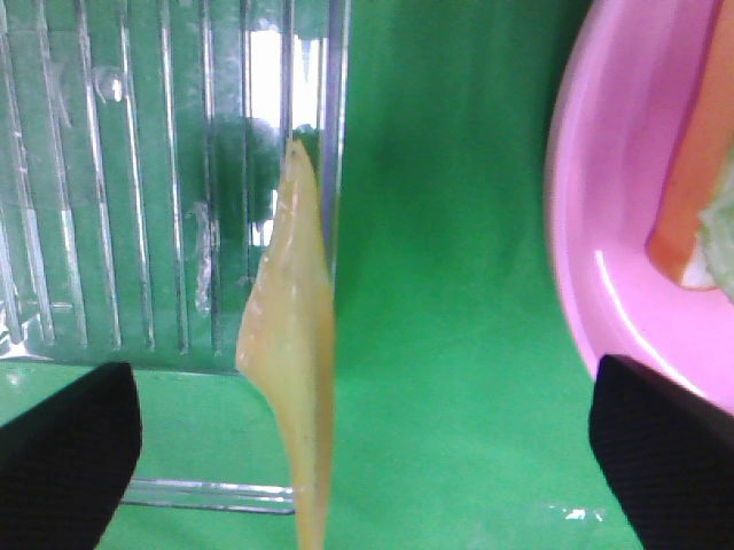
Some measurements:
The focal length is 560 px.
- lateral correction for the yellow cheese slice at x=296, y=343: Left 18mm
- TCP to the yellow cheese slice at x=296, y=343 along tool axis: 32mm
